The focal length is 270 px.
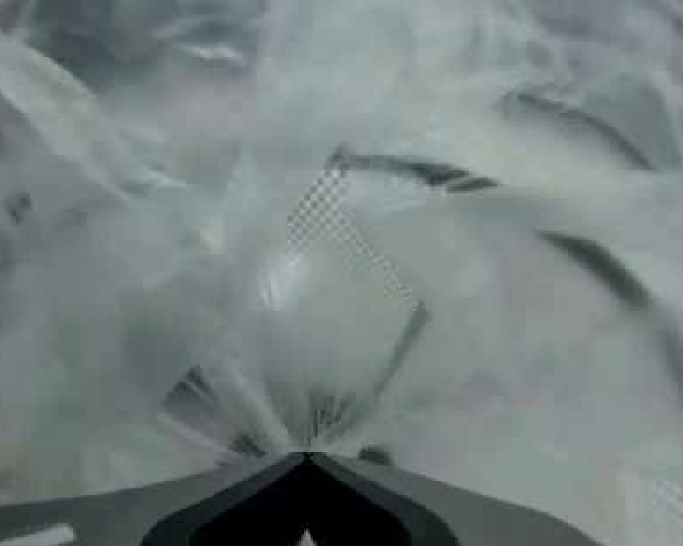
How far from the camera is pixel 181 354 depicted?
20.8cm

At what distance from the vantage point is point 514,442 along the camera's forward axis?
24.2 centimetres

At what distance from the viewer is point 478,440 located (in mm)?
247

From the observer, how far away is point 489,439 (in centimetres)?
24.7

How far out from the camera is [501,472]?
22.3cm

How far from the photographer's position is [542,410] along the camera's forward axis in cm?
26.4

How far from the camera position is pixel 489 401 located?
0.891ft

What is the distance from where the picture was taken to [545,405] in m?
0.269
